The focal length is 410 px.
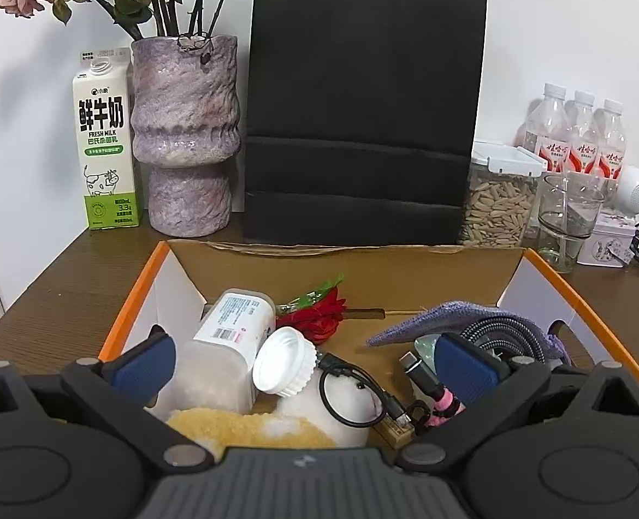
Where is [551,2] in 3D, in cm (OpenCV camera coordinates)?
(34.4, -36.6, 43.4)

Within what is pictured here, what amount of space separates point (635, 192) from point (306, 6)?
56.6cm

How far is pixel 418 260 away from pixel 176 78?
12.03 inches

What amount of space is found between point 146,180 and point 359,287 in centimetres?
33.0

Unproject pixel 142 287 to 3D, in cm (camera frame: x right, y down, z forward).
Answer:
(-12.1, 2.0, 26.0)

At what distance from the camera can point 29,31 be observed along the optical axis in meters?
0.442

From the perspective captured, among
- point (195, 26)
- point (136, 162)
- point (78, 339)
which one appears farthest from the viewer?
point (136, 162)

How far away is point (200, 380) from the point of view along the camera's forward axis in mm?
219

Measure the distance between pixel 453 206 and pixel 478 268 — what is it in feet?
0.417

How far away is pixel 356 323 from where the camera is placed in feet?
1.173

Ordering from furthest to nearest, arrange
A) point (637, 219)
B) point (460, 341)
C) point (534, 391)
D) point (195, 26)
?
point (637, 219)
point (195, 26)
point (460, 341)
point (534, 391)

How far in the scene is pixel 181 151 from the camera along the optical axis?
16.46 inches

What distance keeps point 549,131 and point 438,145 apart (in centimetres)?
19.6

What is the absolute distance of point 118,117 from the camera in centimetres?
43.1

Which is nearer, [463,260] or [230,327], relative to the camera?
[230,327]

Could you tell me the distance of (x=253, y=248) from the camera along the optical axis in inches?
13.17

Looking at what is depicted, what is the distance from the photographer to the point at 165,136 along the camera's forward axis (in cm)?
41.1

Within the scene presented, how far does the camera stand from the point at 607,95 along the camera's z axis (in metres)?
0.495

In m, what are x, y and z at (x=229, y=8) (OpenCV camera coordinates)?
(-0.116, -0.326, 0.450)

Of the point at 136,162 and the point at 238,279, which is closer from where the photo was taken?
the point at 238,279

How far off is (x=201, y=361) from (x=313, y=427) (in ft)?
0.245

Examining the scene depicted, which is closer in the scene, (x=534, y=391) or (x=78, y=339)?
(x=534, y=391)

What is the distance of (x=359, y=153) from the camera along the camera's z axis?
0.439 metres
